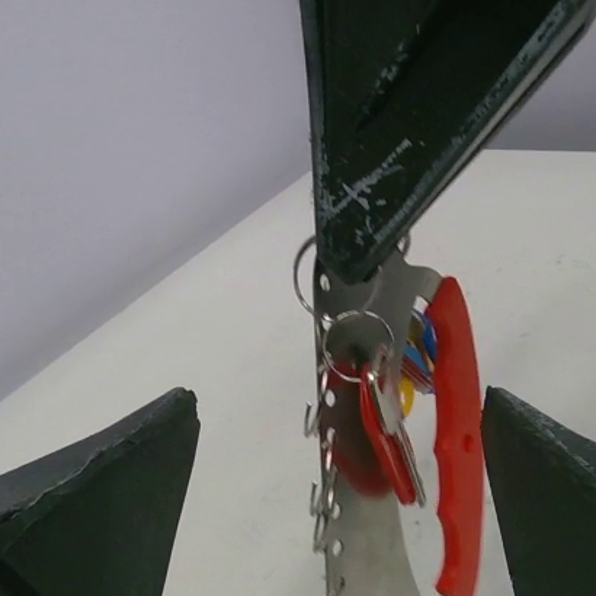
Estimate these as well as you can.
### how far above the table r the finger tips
18.6 cm.

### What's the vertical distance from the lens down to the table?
28.6 cm.

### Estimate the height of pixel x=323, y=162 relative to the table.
23.9 cm.

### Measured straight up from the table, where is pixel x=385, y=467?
16.8 cm.

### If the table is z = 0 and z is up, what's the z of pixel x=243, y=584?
0.0 cm.

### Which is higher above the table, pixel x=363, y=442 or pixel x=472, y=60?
Pixel x=472, y=60.

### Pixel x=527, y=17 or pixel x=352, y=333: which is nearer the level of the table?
Pixel x=352, y=333.

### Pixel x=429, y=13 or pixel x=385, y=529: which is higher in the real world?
Pixel x=429, y=13.

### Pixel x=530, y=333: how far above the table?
0.0 cm.

